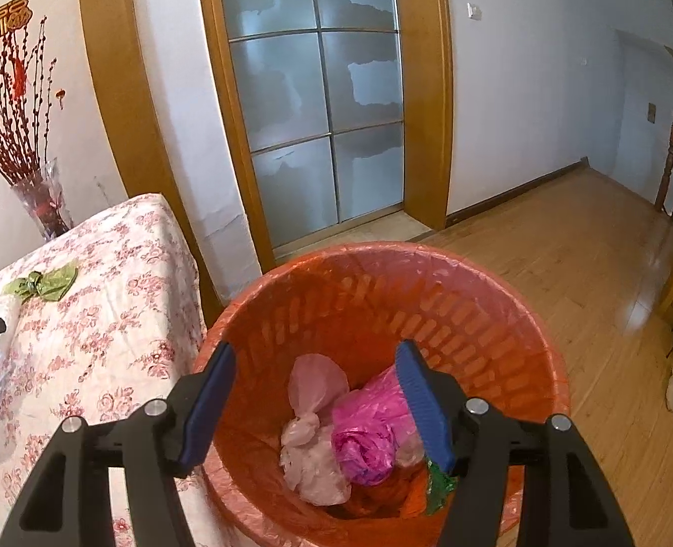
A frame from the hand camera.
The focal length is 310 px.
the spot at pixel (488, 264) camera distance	143.0 cm.
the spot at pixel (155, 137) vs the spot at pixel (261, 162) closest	The spot at pixel (155, 137).
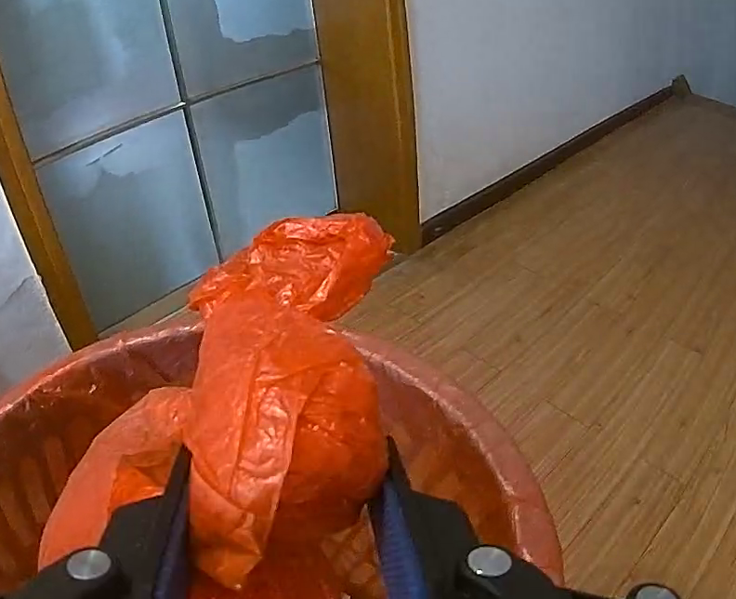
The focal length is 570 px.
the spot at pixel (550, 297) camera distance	155.1 cm.
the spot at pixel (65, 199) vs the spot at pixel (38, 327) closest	The spot at pixel (38, 327).
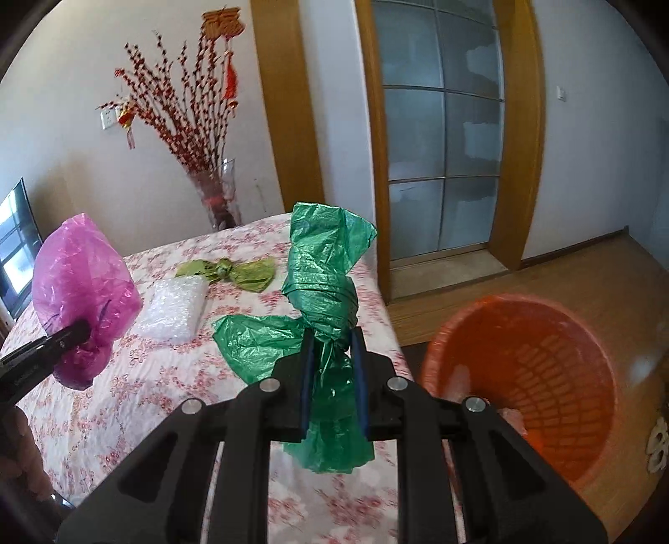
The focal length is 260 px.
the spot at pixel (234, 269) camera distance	38.6 cm.
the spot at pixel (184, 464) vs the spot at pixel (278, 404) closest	The spot at pixel (184, 464).
